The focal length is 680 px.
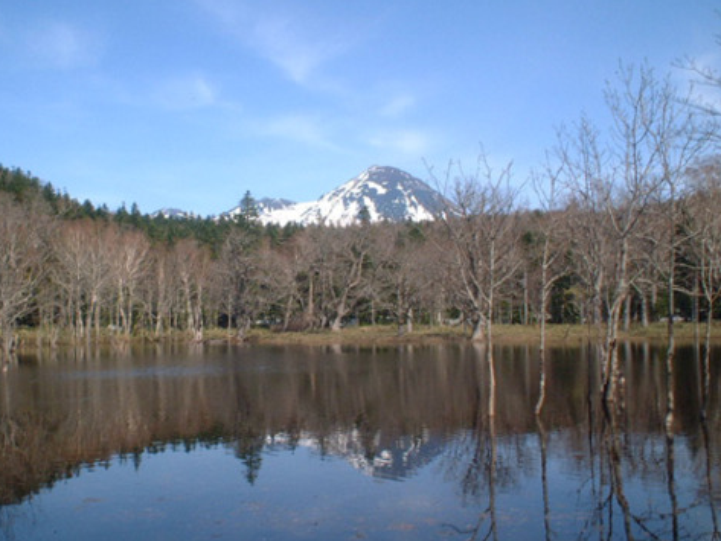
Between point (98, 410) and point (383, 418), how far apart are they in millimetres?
10026

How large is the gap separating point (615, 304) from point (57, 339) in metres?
59.9

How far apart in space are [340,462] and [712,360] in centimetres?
2603

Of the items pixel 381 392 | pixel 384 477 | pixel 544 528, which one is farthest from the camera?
pixel 381 392

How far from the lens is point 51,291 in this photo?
63.3 meters

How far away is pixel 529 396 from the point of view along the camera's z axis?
940 inches

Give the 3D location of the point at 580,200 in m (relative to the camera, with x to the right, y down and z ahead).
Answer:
(7.31, -2.33, 23.19)

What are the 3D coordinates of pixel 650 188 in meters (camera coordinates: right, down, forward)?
(7.31, -2.07, 17.67)

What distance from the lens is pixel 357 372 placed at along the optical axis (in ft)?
112

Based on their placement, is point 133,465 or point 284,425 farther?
point 284,425

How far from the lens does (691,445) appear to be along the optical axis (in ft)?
52.4

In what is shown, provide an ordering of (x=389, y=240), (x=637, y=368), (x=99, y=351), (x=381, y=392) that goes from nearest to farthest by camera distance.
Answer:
(x=381, y=392)
(x=637, y=368)
(x=99, y=351)
(x=389, y=240)

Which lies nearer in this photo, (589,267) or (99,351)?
(589,267)

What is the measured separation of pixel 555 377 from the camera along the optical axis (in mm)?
29145

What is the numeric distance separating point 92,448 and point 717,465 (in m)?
14.7

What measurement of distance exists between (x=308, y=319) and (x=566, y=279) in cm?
2570

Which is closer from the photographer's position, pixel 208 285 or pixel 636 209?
pixel 636 209

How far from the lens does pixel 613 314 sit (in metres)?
17.7

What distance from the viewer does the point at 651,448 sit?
15.9 meters

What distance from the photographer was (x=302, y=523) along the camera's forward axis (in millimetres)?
11213

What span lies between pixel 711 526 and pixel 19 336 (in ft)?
212

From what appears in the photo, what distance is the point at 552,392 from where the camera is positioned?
2468 cm

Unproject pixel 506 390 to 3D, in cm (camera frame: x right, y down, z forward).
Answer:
(546, 453, 2561)
